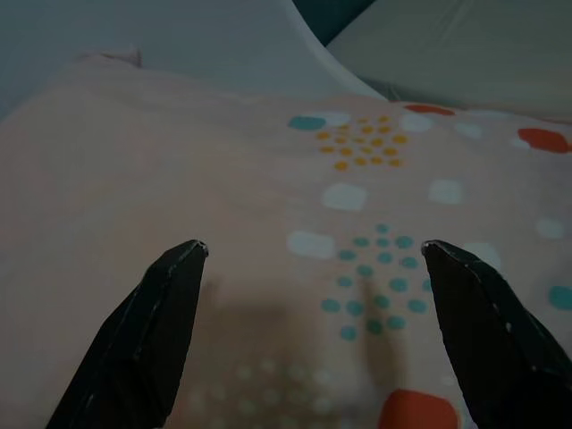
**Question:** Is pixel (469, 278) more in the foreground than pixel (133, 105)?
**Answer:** yes

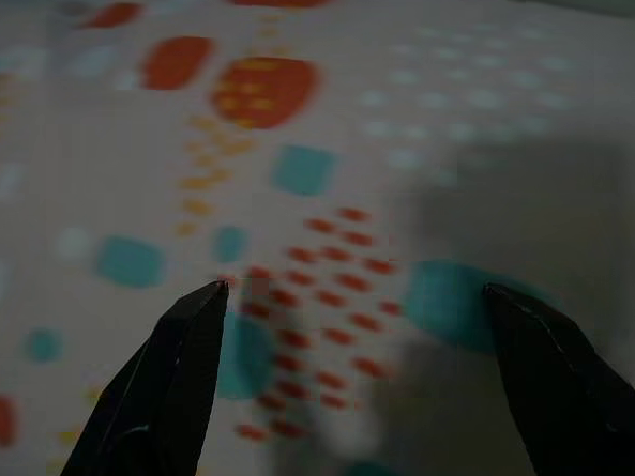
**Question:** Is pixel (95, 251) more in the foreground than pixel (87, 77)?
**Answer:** yes

